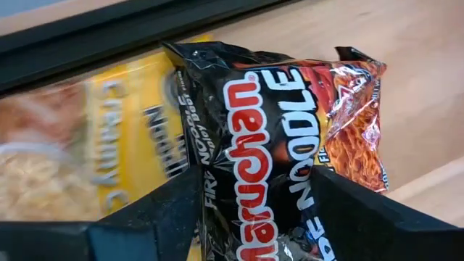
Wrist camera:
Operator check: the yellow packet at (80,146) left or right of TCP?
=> left
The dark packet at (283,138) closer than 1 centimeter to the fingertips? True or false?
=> false
